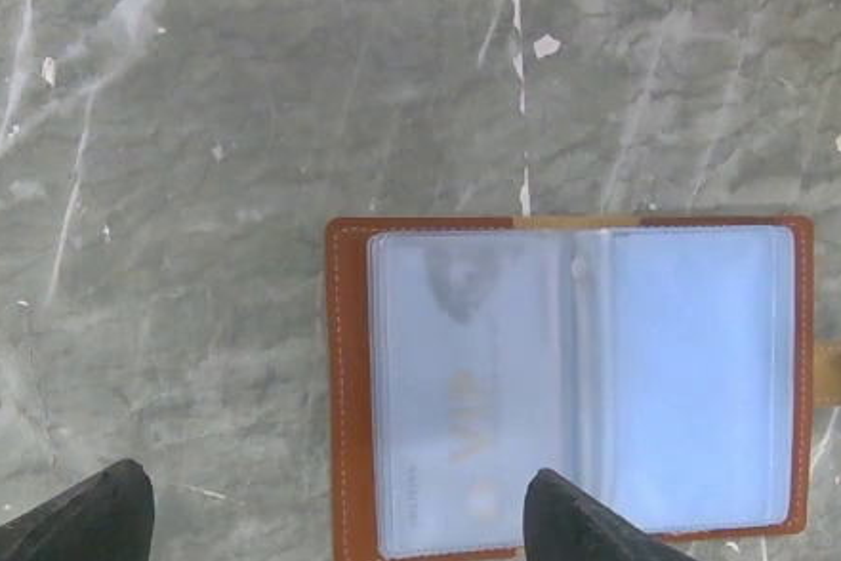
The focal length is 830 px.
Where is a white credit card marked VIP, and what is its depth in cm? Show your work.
Position in the image: (464, 287)
Edges: (467, 233), (474, 546)
Size in pixels = √((474 - 467)² + (546 - 233)²) = 313 px
True size ≈ 9.3 cm
Distance = focal length · true size / size in pixels = 830 · 9.3 / 313 = 24.7 cm
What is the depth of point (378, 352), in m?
0.238
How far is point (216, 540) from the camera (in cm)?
24.2
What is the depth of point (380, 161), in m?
0.243
